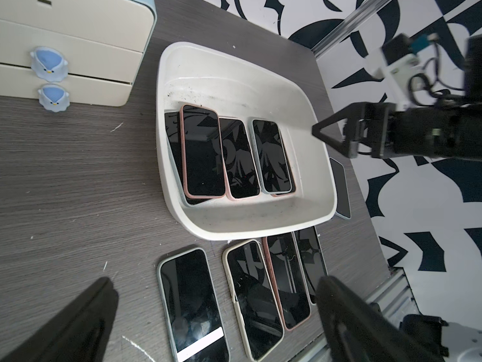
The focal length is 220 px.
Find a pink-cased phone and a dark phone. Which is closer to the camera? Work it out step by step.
Pink-cased phone: pixel (184, 164), depth ~ 33.1 cm
Dark phone: pixel (244, 186), depth ~ 38.8 cm
Comparison: 33.1 < 38.8
Closer to the camera: pink-cased phone
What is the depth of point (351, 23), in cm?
68.9
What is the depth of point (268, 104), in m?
0.49
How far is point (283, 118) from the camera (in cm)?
50.7
